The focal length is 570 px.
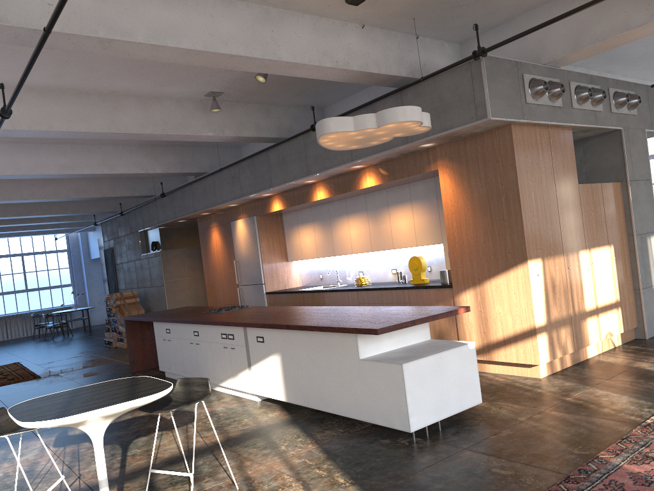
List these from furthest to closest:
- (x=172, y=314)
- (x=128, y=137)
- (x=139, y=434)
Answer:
1. (x=172, y=314)
2. (x=128, y=137)
3. (x=139, y=434)

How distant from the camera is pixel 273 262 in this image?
10.4 m

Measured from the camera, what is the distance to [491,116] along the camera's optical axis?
5.55 metres

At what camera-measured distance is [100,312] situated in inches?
851

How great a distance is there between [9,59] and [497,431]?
233 inches

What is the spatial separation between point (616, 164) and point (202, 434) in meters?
5.98

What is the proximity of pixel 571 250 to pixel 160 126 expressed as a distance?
215 inches

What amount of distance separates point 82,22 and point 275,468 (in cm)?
370

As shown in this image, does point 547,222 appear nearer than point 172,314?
Yes

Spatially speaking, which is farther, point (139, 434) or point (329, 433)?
point (139, 434)

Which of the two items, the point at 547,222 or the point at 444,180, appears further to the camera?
the point at 444,180

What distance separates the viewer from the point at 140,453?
5.19 m

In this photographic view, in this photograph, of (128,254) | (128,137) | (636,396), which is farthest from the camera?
(128,254)

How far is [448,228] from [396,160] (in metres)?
1.22

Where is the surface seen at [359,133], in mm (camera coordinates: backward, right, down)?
(-5182, 74, -1134)

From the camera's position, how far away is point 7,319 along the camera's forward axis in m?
19.8

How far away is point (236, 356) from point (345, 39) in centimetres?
378

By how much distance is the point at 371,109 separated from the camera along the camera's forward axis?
6841mm

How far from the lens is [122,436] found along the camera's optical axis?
5833mm

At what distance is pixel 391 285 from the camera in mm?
7958

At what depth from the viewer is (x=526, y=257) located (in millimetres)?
5932

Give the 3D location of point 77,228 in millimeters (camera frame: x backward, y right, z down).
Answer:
(-20191, -9765, -1046)

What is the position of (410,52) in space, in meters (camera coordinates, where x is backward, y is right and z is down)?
(-6.45, 0.68, -2.34)
